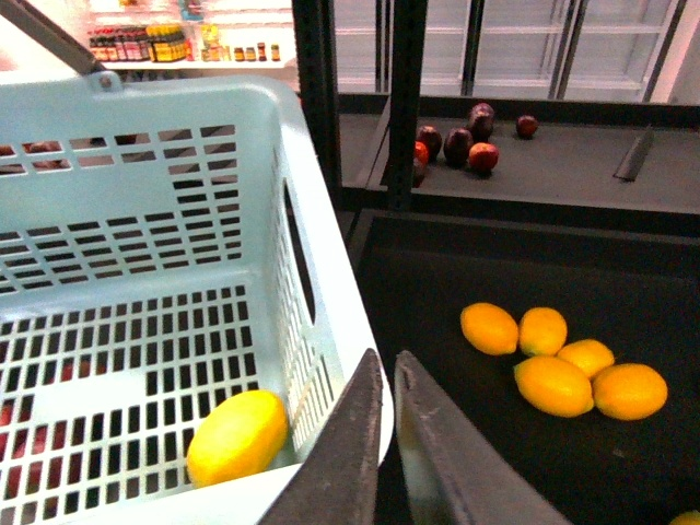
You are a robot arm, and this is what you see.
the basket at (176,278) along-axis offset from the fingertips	285 millimeters
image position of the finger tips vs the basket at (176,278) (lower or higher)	Lower
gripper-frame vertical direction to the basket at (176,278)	Down
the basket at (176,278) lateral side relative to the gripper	Left
